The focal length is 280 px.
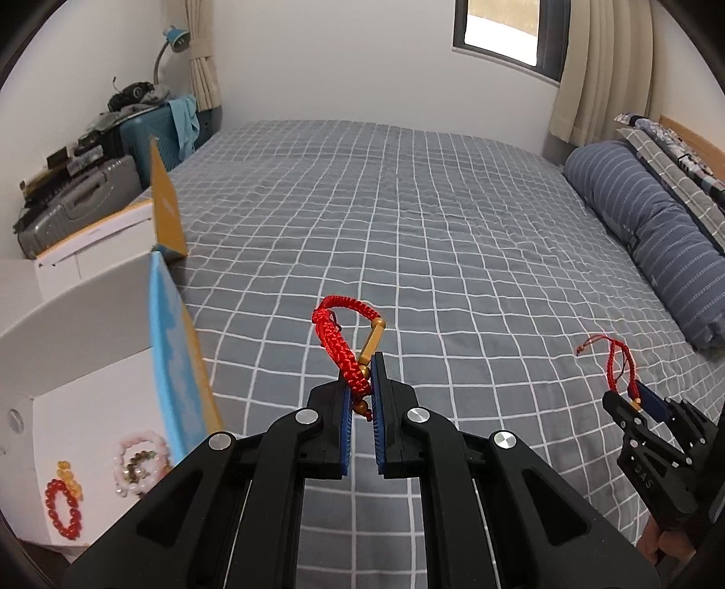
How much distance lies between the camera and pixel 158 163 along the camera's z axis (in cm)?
22.2

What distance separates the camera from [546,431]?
0.22 metres

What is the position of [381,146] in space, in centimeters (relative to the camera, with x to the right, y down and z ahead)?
(6.9, -50.3, 82.8)

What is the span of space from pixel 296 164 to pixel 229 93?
0.64 meters

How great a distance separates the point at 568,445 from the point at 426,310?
0.24 meters

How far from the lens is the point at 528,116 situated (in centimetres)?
82.9

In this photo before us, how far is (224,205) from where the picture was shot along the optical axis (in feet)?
1.77

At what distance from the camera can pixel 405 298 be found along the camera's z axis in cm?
35.5

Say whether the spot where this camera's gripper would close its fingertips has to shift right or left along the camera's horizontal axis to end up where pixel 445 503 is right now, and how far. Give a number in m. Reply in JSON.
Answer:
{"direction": "right", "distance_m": 0.017}

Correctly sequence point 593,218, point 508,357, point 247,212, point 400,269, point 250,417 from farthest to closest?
point 593,218, point 247,212, point 400,269, point 508,357, point 250,417

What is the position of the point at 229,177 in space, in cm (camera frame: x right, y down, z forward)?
(-36.5, -33.5, 66.5)

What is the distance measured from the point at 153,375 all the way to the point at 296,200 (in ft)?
1.47

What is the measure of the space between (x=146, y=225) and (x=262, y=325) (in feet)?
0.98

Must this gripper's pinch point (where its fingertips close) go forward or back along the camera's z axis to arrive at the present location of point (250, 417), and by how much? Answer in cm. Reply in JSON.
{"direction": "forward", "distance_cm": 9.5}

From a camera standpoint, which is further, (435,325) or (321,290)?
(321,290)

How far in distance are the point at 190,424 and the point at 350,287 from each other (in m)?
0.26

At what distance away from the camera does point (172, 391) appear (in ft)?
0.42

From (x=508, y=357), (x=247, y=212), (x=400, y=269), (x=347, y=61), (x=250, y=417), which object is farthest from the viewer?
(x=347, y=61)

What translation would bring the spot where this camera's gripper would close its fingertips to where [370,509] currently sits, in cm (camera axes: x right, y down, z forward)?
(0.8, 13.7, 4.8)

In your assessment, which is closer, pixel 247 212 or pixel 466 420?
pixel 466 420

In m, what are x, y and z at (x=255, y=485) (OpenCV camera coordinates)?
(-0.023, 0.040, 0.047)

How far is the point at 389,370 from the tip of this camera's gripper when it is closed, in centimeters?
15.2

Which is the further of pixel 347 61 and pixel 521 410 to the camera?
pixel 347 61

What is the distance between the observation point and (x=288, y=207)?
0.54 meters

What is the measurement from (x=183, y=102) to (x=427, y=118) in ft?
3.17

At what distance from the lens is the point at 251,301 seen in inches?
13.03

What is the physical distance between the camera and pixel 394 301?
349mm
